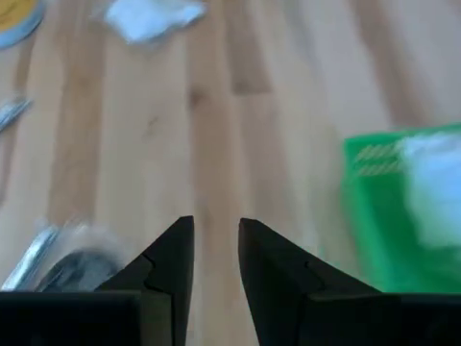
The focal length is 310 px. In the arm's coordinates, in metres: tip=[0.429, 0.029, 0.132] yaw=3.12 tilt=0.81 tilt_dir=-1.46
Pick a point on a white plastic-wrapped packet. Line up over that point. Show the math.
White plastic-wrapped packet: pixel (142, 19)
Where the gripper would land: (227, 278)
Error right in the picture ≈ -0.078 m
Error up in the picture ≈ 0.264 m
Picture right, in the arm's axes = (cos(yaw), sin(yaw)) = (cos(3.12), sin(3.12)) = (-1.000, 0.022)
Picture up, in the arm's axes = (-sin(yaw), cos(yaw)) = (-0.022, -1.000)
Move = error right × picture right + error up × picture up = -0.078 × (-1.000, 0.022) + 0.264 × (-0.022, -1.000) = (0.072, -0.266) m
Goal = tip + move = (0.429, 0.029) + (0.072, -0.266) = (0.501, -0.237) m
Length of the move = √(0.072² + (-0.266)²) = 0.276 m
Lined up before the move (within 0.02 m)? 0.276 ≥ 0.02, so no
